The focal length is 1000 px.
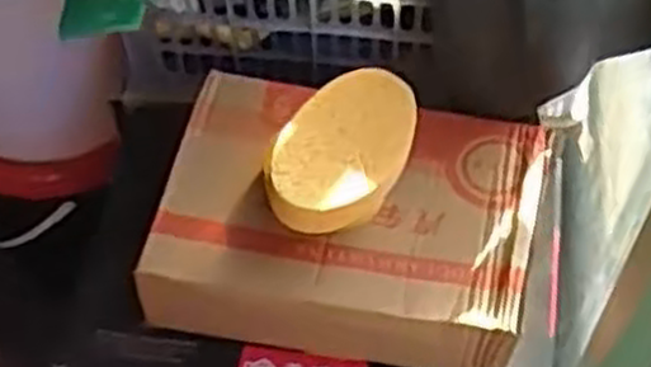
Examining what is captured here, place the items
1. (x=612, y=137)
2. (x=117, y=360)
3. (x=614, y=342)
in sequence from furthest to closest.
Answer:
(x=612, y=137) > (x=117, y=360) > (x=614, y=342)

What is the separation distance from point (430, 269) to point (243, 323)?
6.20 inches

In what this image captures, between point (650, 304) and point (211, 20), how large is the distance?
0.447 metres

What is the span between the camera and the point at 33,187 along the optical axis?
1155 mm

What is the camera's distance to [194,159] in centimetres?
82.2

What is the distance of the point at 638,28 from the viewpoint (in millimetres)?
745

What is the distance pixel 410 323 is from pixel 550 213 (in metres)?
0.200

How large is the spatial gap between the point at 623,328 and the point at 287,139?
292 millimetres

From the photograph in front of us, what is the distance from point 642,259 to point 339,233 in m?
0.230

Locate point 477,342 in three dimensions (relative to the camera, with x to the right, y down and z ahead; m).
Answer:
(0.113, 0.118, 0.730)

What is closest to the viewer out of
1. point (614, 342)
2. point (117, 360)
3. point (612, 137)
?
point (614, 342)

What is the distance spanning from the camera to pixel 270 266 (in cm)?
75.2

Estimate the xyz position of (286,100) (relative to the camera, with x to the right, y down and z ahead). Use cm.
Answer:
(-3.2, -6.8, 83.3)

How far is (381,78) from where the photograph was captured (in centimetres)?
78.8

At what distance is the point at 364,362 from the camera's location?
800 millimetres

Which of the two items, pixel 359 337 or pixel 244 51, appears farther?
pixel 244 51

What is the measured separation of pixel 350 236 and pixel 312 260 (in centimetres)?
3.8

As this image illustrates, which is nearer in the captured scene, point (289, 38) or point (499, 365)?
point (499, 365)

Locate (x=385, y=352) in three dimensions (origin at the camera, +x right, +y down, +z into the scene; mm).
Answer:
(47, 134, 784)

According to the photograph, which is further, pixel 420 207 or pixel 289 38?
pixel 289 38

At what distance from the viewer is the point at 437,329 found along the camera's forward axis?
28.93 inches

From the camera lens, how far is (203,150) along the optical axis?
82.4cm

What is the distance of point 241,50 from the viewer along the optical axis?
905 millimetres
